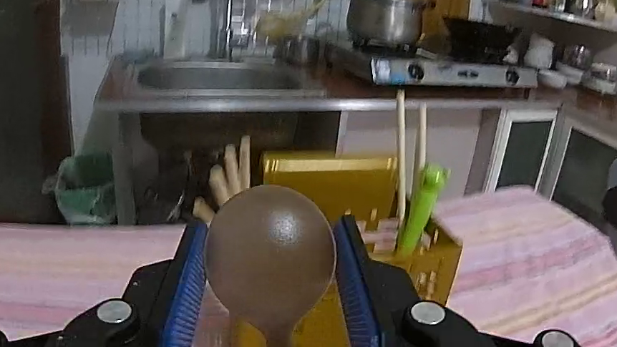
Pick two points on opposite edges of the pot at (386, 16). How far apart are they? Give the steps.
Physical size ≈ 23.3 cm
Edge pixels: (348, 7), (422, 18)
Size in pixels = √((422 - 348)² + (18 - 7)²) = 75 px
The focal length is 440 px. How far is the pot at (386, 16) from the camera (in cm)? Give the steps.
Distance = focal length · physical size / size in pixels = 440 · 23.3 / 75 = 136.7 cm
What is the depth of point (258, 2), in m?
1.500
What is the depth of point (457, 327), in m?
0.070
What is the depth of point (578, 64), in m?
1.666
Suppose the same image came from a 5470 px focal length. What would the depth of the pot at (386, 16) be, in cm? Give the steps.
Distance = focal length · physical size / size in pixels = 5470 · 23.3 / 75 = 1699.3 cm
